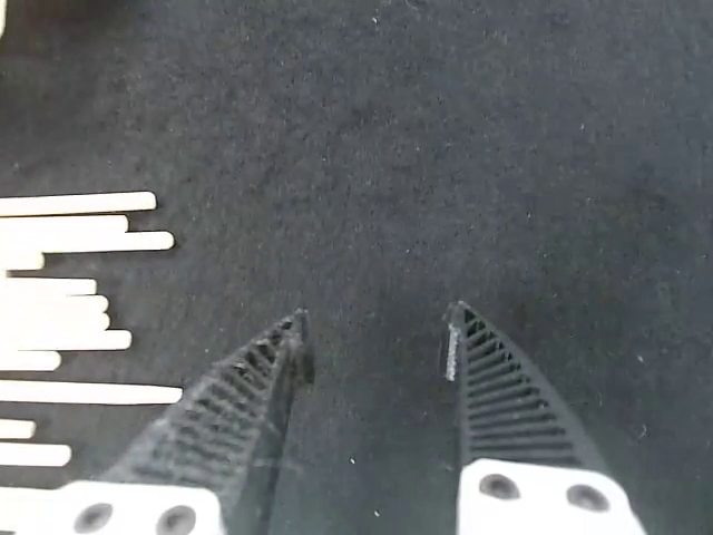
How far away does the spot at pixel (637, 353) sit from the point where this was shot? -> 18 centimetres
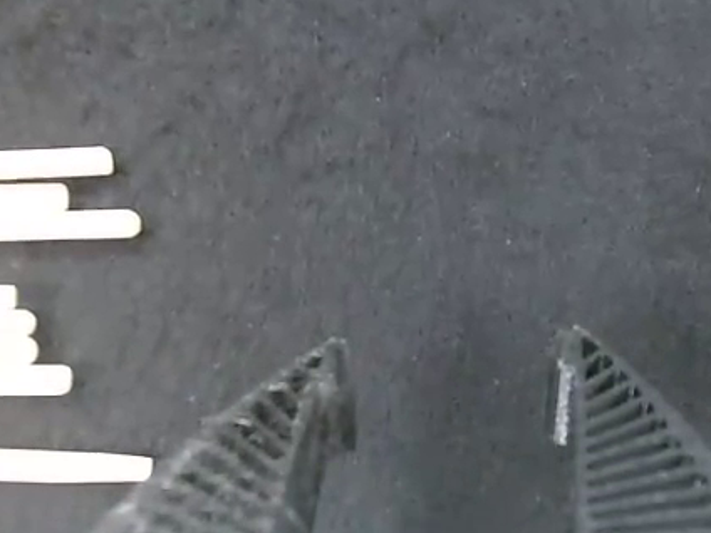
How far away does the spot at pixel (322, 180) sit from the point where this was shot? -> 17 centimetres
